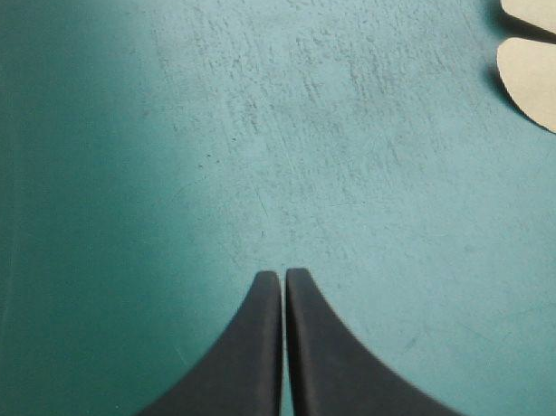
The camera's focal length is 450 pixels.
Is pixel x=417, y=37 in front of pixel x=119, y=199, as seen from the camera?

no

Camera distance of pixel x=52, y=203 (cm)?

The camera's distance to pixel x=52, y=203 comes out to 40.5 centimeters.

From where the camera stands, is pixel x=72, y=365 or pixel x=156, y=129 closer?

Comparing pixel x=72, y=365 with pixel x=156, y=129, the nearer to the camera is pixel x=72, y=365.

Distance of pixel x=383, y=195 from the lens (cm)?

Relative to the camera, pixel x=383, y=195 sits at a depth of 42.0 centimeters.

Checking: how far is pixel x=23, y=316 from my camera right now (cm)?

Pixel x=23, y=316 lies at roughly 37.1 centimeters from the camera.

